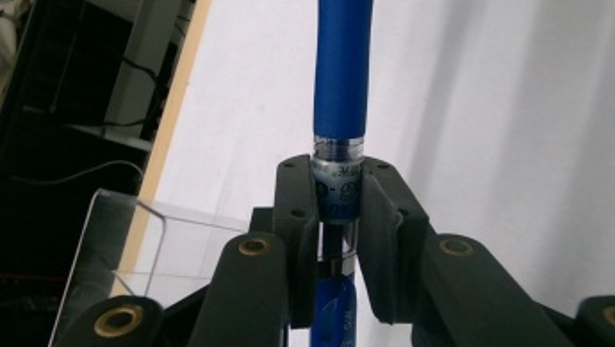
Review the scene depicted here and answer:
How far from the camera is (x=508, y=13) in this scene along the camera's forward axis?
0.564 ft

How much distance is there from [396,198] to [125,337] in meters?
0.06

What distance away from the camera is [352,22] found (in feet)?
0.29

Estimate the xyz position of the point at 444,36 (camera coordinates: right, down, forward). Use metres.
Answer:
(0.068, -0.067, 0.192)

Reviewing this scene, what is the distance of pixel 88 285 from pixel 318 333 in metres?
0.17

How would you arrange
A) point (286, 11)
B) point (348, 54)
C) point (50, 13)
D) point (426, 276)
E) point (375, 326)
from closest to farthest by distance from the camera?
1. point (426, 276)
2. point (348, 54)
3. point (375, 326)
4. point (286, 11)
5. point (50, 13)

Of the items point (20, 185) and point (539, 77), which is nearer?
point (539, 77)

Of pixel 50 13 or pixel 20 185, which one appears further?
pixel 20 185

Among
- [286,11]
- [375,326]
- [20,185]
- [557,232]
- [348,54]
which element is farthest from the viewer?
[20,185]

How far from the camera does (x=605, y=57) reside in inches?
5.57

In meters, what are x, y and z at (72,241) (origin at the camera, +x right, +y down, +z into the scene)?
(-0.896, 0.259, 1.456)

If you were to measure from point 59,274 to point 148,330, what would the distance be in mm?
1721

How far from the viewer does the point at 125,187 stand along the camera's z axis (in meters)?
1.56

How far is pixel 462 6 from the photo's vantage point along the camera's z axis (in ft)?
0.62

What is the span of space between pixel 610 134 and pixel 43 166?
1.59m

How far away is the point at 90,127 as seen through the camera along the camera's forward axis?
1409mm

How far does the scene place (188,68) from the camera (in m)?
0.43

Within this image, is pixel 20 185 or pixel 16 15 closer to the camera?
pixel 16 15

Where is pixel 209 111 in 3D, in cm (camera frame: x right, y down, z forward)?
(-8.6, -5.4, 34.1)

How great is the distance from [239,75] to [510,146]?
225mm

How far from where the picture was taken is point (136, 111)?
1566 millimetres

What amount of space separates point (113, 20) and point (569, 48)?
5.710 feet

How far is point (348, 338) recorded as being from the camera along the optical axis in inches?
3.84
